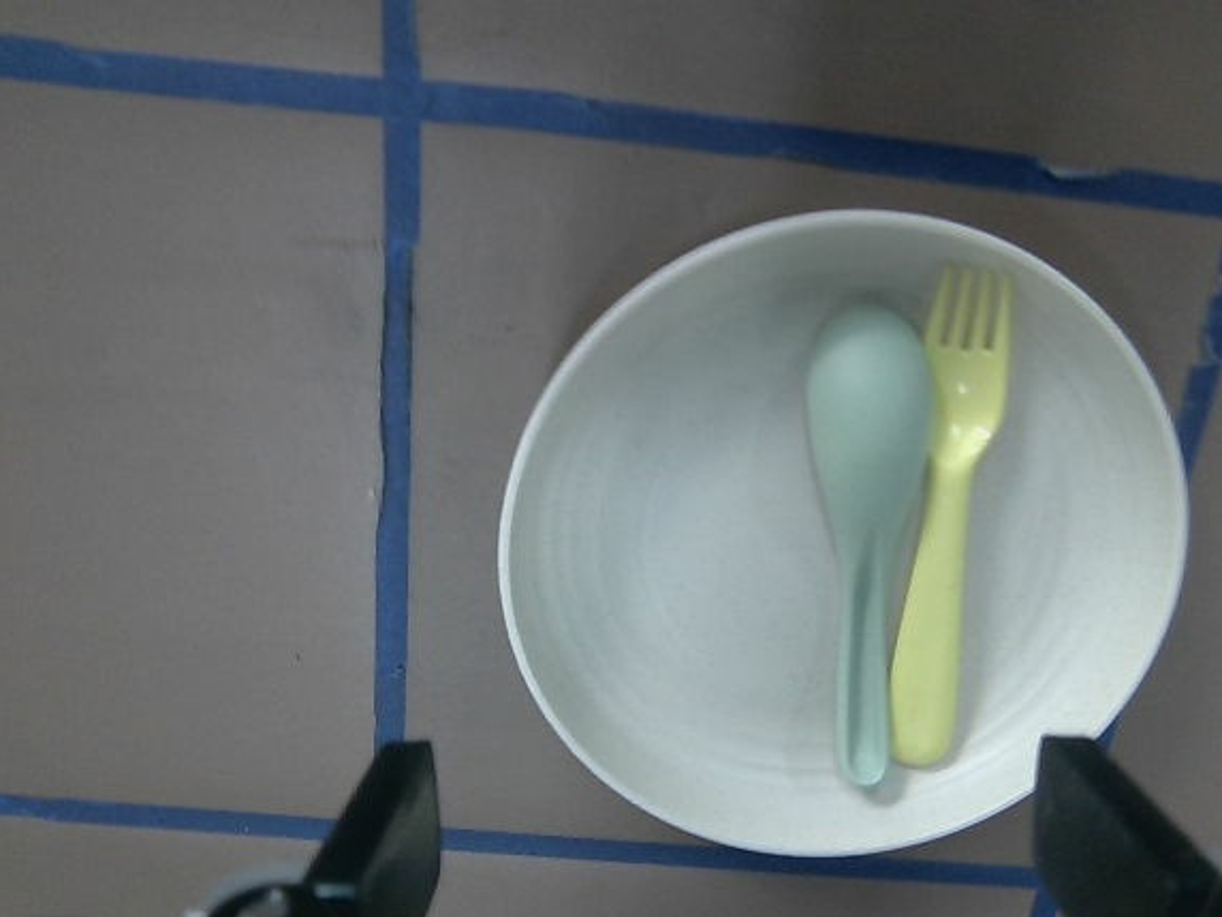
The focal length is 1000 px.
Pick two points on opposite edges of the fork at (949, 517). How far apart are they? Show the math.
Real span: about 15.4 cm
Opposite edges: (925, 763), (975, 268)
Apparent span = sqrt((975 - 925)^2 + (763 - 268)^2) = 498 px
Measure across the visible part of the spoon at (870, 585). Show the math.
Real span: about 15.1 cm
Opposite edges: (870, 304), (870, 785)
Apparent span = 785 - 304 = 481 px
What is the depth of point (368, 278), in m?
0.278
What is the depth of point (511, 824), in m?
0.345
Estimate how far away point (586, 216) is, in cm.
27.5
